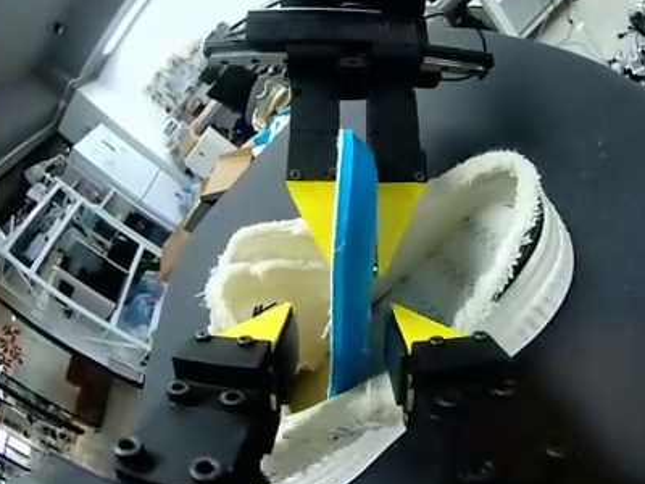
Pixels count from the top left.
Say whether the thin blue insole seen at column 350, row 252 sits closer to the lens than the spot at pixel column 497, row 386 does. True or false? false
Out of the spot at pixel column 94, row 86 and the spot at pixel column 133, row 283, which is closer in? the spot at pixel column 133, row 283
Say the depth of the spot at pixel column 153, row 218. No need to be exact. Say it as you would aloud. three hundred seventy-eight centimetres
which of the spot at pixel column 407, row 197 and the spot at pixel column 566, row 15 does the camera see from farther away the spot at pixel column 566, row 15
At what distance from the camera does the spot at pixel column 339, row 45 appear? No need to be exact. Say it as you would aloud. twelve centimetres
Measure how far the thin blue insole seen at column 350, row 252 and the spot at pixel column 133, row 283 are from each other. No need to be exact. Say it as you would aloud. three hundred sixty-two centimetres
